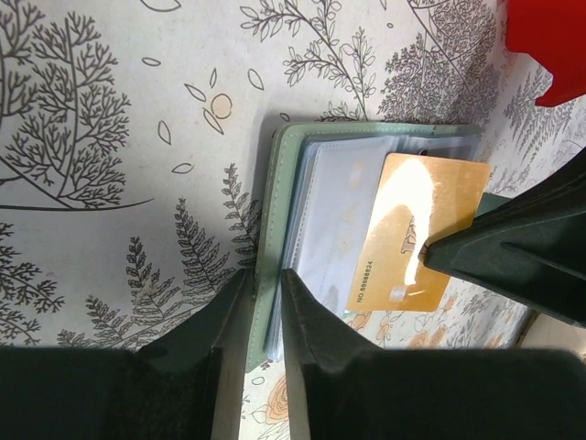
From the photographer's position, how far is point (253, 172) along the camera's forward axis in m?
0.13

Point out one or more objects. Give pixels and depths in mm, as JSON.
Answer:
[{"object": "yellow-tan credit card", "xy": [417, 234], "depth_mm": 196}]

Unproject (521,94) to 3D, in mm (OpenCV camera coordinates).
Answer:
(151, -83, 269)

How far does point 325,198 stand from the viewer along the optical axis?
0.15 metres

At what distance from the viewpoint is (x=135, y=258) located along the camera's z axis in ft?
0.37

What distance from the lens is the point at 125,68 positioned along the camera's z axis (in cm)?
9.3

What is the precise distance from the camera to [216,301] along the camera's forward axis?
106 millimetres

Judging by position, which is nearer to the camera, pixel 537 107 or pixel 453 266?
pixel 453 266

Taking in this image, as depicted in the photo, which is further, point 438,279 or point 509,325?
point 509,325

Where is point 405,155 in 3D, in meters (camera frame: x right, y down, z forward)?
(0.048, -0.028, 0.172)

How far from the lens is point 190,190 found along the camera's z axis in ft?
0.39

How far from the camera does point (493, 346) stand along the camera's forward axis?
544 millimetres

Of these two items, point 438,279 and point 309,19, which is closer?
point 309,19

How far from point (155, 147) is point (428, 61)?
0.13m

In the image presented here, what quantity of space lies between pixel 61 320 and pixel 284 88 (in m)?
0.10

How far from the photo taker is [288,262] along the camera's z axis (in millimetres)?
155

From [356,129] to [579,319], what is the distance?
143 mm

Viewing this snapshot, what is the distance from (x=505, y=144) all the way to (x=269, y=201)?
0.22 metres
